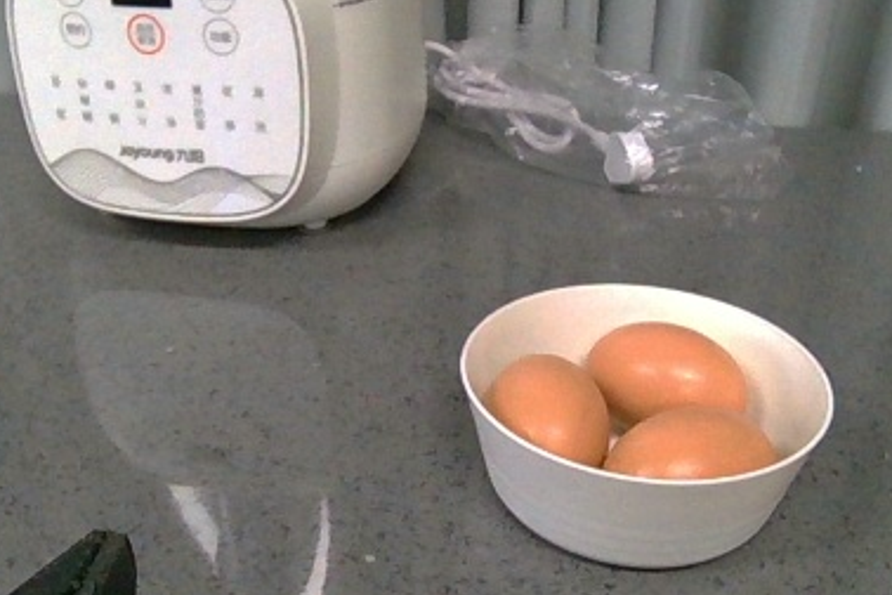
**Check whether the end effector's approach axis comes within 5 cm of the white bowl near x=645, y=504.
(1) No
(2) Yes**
(1) No

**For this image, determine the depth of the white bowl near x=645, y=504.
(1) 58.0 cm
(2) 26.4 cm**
(2) 26.4 cm

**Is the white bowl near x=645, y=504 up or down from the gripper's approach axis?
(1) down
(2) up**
(1) down

